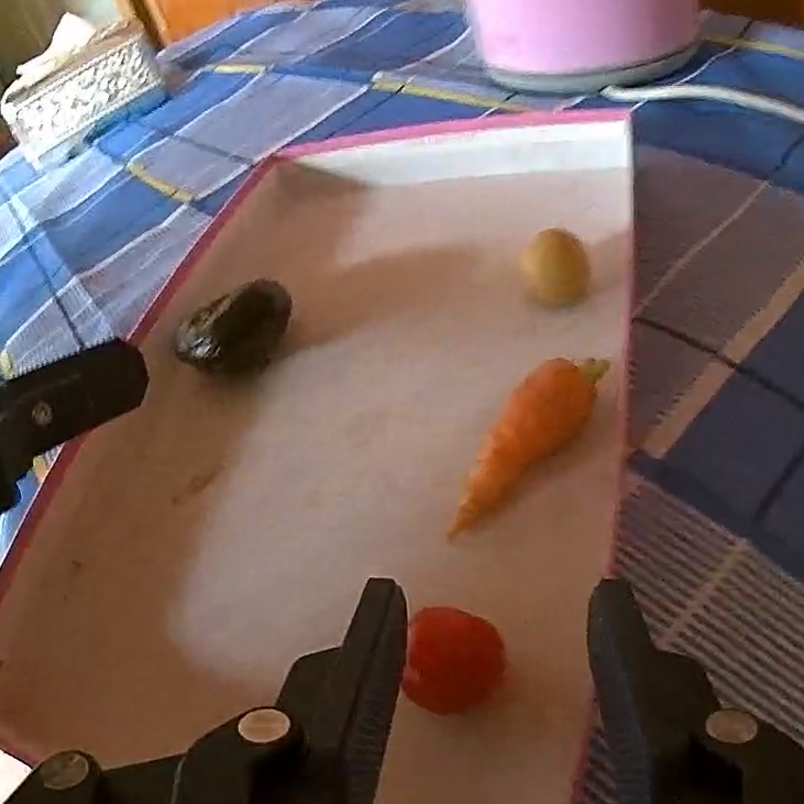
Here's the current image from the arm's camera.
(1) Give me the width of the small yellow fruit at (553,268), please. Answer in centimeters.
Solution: 2.4 cm
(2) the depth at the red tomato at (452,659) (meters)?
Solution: 0.144 m
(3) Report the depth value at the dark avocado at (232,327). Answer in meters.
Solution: 0.232 m
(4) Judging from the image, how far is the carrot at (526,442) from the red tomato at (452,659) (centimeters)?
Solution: 6.7 cm
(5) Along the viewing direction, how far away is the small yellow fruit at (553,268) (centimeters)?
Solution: 22.8 cm
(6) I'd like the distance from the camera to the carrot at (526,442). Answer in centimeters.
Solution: 18.8 cm
